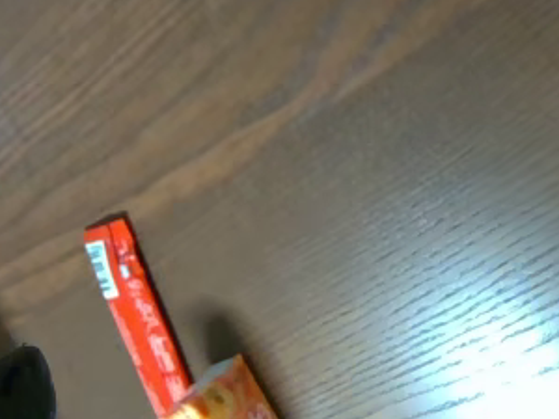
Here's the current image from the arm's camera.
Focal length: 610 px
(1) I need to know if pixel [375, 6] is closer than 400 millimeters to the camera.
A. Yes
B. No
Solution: A. Yes
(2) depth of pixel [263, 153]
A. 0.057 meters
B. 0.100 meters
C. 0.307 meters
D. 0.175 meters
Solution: C. 0.307 meters
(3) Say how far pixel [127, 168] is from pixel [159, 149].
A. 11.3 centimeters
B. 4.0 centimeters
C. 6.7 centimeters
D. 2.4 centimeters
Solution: D. 2.4 centimeters
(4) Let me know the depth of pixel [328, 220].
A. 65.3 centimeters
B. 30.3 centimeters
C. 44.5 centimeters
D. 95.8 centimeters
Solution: B. 30.3 centimeters
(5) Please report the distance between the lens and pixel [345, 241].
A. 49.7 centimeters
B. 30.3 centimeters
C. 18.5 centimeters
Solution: B. 30.3 centimeters
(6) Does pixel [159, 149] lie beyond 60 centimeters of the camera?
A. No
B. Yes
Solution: A. No
